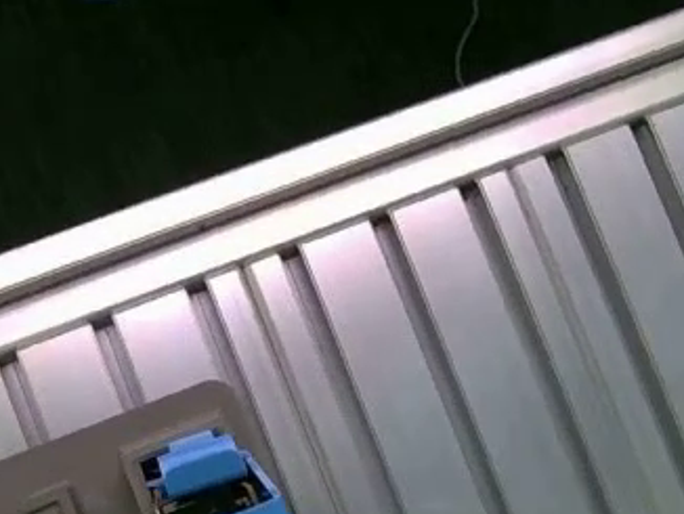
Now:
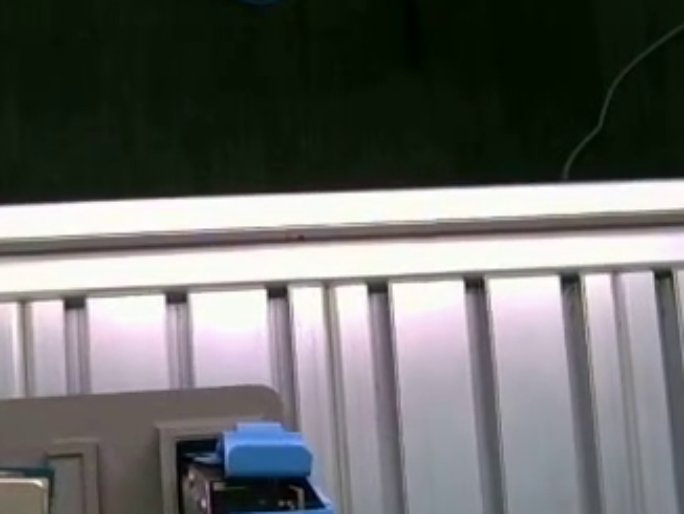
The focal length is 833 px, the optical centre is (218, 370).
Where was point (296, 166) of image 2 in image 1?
[200, 145]
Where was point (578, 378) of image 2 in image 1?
[505, 278]
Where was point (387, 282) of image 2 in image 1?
[296, 244]
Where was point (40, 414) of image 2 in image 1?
[7, 476]
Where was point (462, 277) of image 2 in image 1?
[366, 218]
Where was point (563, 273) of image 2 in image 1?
[460, 184]
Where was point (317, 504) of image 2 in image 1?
[267, 495]
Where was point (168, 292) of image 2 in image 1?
[93, 320]
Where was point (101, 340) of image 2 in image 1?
[44, 386]
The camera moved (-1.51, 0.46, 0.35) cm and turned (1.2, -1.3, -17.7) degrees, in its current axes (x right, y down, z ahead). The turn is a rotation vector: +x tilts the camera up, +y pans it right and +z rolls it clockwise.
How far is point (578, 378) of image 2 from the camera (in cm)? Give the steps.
In image 1: (505, 278)
Lens distortion: small
Without the rotation = (505, 278) rotated by (-1.2, 1.3, 17.7) degrees = (538, 390)
Shift in x = 538 - 578 = -40 px
Pixels from centre = 538 - 218 = 320 px
Depth = (focal length × move right - pixels from centre × move ahead) / shift = (833 × (-1.51) - 320 × 0.35) / (-40) = (-1257.83 - 112) / (-40) = -1369.83 / (-40) = 34.2 cm
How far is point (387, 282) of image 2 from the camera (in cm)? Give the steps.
In image 1: (296, 244)
Lens distortion: small
Without the rotation = (296, 244) rotated by (-1.2, 1.3, 17.7) degrees = (347, 294)
Shift in x = 347 - 387 = -40 px
Pixels from centre = 347 - 218 = 129 px
Depth = (focal length × move right - pixels from centre × move ahead) / shift = (833 × (-1.51) - 129 × 0.35) / (-40) = (-1257.83 - 45.15) / (-40) = -1302.98 / (-40) = 32.6 cm
